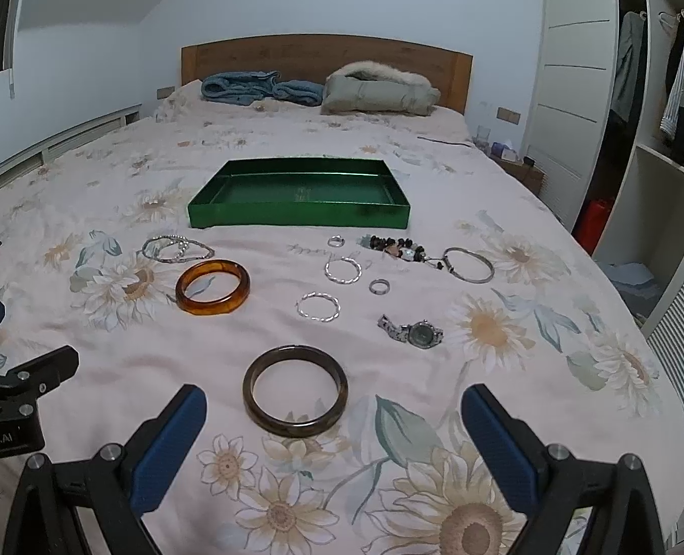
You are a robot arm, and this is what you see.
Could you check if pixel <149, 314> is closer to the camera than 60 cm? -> Yes
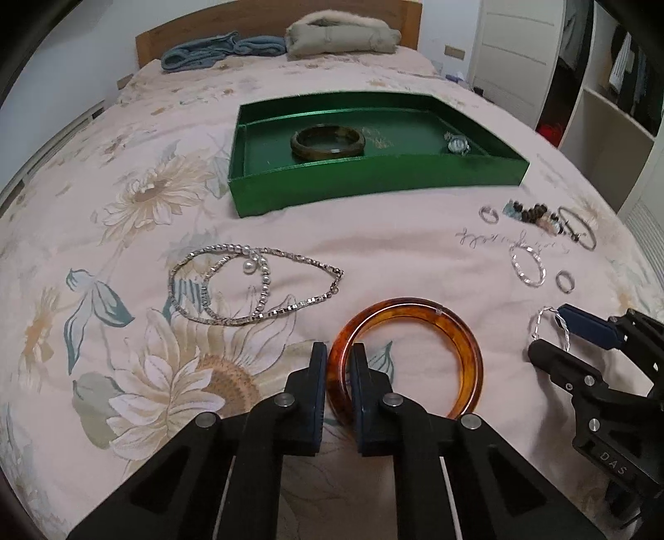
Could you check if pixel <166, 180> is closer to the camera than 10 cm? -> No
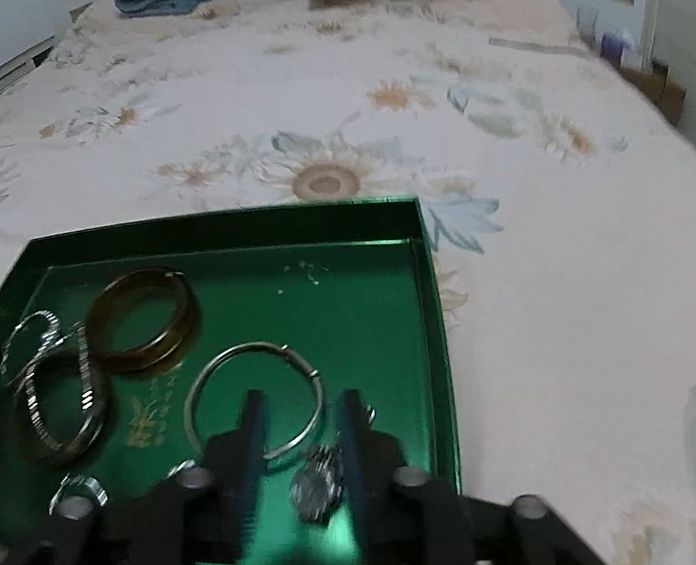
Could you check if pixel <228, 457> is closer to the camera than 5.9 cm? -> No
